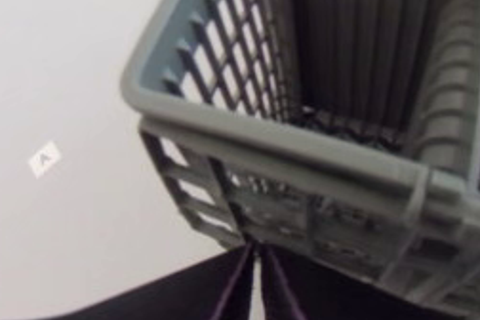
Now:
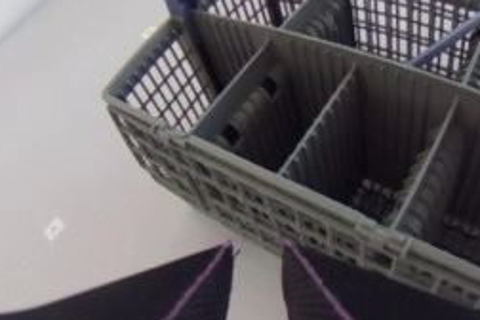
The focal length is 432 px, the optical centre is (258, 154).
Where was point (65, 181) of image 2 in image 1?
[70, 87]
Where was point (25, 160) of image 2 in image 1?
[15, 52]
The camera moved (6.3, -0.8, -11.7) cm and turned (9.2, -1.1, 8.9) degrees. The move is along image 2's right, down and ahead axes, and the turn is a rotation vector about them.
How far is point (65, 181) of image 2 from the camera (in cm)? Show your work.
Match in image 1: (70, 87)
Lens distortion: too large to triangulate
Estimated depth ≈ 35.1 cm
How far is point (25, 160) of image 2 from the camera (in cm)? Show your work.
Match in image 1: (15, 52)
Lens distortion: too large to triangulate
Estimated depth ≈ 38.1 cm
